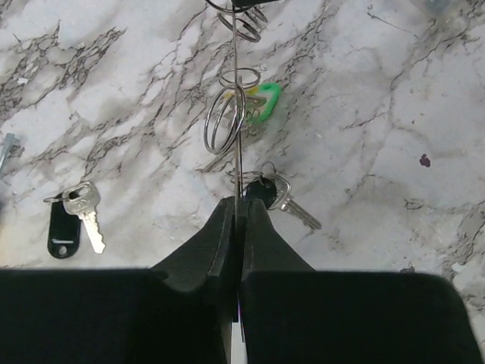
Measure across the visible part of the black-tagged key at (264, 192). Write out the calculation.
Real size ≈ 2.2 cm
Endpoints: (248, 185), (276, 197)
Size in the image = √((276 - 248)² + (197 - 185)²) = 30 px
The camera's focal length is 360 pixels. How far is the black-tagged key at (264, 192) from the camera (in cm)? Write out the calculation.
Depth = focal length × real size / size in the image = 360 × 2.2 / 30 = 26.4 cm
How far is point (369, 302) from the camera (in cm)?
3.2
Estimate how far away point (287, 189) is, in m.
0.262
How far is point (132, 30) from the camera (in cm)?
29.3
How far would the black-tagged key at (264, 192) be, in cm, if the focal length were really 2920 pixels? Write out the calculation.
Depth = focal length × real size / size in the image = 2920 × 2.2 / 30 = 214.1 cm
